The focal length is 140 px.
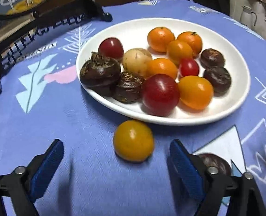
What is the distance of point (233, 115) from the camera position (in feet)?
0.486

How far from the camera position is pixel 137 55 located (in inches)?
6.52

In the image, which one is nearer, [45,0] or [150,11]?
[45,0]

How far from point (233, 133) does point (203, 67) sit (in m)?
0.107

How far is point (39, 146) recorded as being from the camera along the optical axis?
14.3 centimetres

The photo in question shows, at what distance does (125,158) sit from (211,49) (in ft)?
0.655

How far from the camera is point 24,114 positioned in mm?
176

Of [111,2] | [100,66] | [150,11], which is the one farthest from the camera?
[111,2]

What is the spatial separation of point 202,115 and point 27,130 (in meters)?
0.221

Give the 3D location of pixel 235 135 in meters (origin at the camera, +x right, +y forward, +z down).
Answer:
(0.120, 0.133, 0.032)

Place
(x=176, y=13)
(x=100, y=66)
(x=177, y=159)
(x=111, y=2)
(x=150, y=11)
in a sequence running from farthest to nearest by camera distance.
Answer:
(x=111, y=2)
(x=150, y=11)
(x=176, y=13)
(x=100, y=66)
(x=177, y=159)

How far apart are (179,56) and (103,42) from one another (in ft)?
0.357

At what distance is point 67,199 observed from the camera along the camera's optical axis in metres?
0.107

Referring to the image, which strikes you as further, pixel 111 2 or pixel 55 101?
pixel 111 2

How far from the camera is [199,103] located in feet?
0.424

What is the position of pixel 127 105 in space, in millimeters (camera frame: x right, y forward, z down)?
(-6, 152, -3)

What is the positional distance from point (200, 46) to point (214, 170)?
0.185m

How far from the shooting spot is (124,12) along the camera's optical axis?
1.353ft

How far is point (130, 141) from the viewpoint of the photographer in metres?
0.111

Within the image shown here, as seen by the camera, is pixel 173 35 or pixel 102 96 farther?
pixel 173 35

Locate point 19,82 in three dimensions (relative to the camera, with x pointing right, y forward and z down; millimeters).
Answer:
(-240, 229, -53)

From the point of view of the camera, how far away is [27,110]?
181 mm

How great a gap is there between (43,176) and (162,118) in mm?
96
